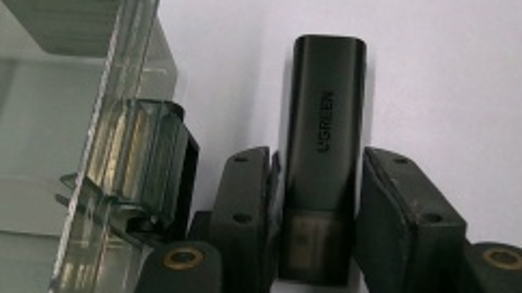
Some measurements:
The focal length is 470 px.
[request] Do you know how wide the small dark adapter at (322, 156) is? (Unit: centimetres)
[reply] 1.7 cm.
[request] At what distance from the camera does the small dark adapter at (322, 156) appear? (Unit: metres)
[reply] 0.101 m.
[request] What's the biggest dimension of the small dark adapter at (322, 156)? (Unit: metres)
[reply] 0.055 m.
